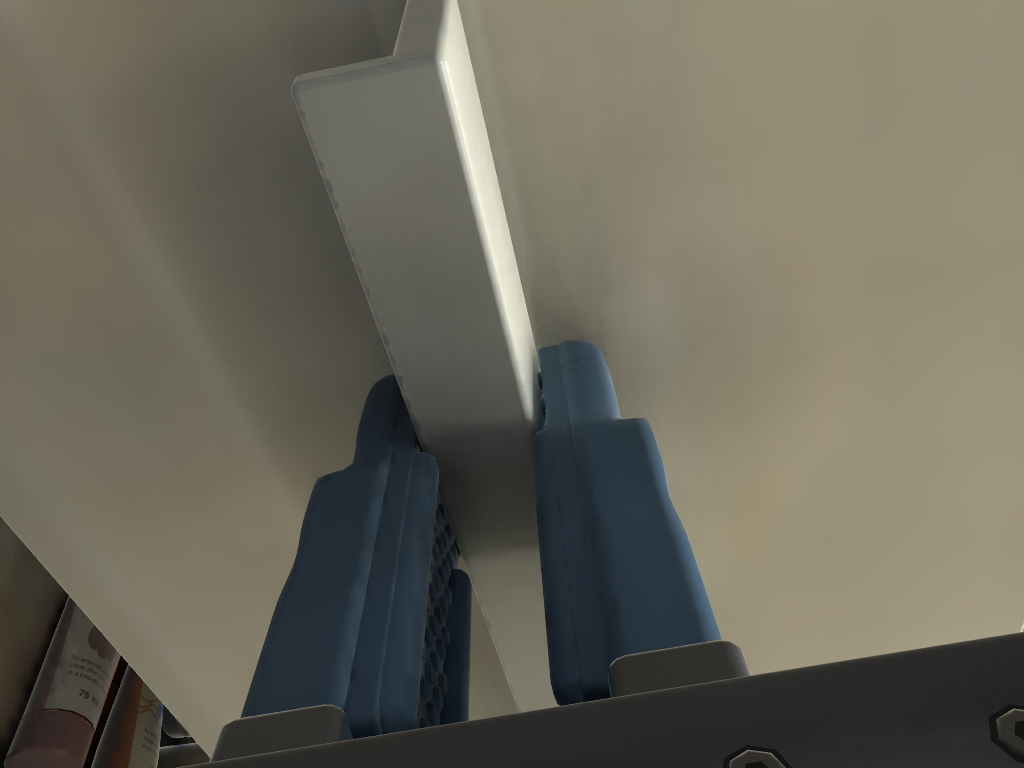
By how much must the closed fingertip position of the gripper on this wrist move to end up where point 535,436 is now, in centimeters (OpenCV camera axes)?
(0.6, 0.0, -3.1)

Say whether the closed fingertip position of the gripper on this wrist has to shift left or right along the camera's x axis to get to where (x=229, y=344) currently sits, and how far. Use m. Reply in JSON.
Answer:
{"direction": "left", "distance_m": 0.047}

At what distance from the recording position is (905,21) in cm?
11.7

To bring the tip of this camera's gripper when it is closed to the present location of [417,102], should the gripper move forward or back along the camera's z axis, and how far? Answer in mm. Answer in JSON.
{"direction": "back", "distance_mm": 61}

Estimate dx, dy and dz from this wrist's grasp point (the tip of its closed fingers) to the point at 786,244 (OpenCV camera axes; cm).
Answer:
(4.7, -3.0, -1.4)

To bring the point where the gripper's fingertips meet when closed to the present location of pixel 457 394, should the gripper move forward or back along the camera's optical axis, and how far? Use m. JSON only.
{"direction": "back", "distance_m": 0.035}

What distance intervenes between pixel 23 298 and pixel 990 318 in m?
0.17

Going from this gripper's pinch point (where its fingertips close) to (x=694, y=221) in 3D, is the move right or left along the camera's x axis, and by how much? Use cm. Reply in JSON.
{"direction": "right", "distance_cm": 3.1}

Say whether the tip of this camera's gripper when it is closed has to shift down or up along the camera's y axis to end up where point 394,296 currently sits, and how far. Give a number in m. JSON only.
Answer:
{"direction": "up", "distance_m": 0.018}

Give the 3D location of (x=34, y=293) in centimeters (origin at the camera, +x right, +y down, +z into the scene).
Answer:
(-7.9, -1.5, 14.2)

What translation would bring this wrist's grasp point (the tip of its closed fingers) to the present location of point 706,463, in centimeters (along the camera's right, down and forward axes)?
(4.1, 0.8, 1.7)

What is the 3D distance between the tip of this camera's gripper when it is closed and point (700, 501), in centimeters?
5.1

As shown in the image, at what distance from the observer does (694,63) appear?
0.12 meters

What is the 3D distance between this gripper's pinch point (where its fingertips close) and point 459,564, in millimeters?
50

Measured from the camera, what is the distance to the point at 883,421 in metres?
0.16

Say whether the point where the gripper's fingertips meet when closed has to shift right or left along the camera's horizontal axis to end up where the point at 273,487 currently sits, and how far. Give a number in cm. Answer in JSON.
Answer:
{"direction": "left", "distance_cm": 4.6}

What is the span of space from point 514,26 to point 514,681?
0.12 m

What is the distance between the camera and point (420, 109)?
0.304 ft

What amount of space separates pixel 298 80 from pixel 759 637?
0.566 feet

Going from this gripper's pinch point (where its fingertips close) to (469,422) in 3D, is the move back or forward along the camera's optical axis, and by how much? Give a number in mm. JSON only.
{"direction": "back", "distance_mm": 31}
